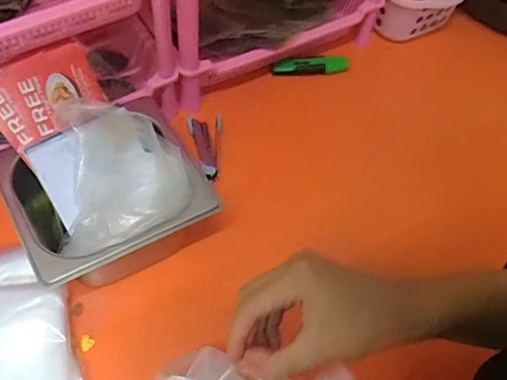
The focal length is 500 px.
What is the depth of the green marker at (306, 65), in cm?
67.7
